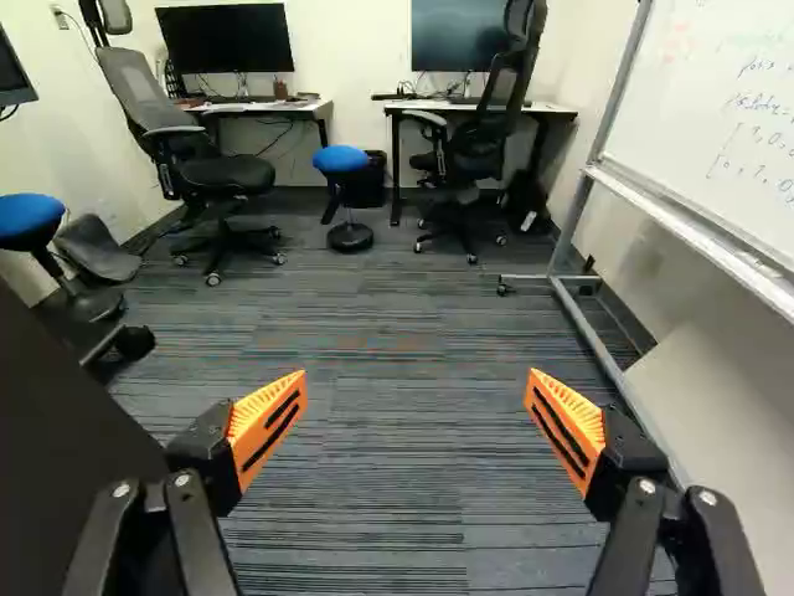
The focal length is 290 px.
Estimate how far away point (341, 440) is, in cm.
101.4
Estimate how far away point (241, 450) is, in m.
0.12
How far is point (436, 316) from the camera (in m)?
1.50
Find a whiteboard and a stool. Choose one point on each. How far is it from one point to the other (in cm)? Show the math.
Whiteboard: pixel (704, 118), depth ≈ 74.9 cm
Stool: pixel (340, 162), depth ≈ 161.8 cm
Difference across the image ≈ 119.4 cm
Depth difference = 161.8 - 74.9 = 86.9 cm
Straight-line distance = √(difference across the image² + depth difference²) = √(119.4² + 86.9²) = 147.7 cm
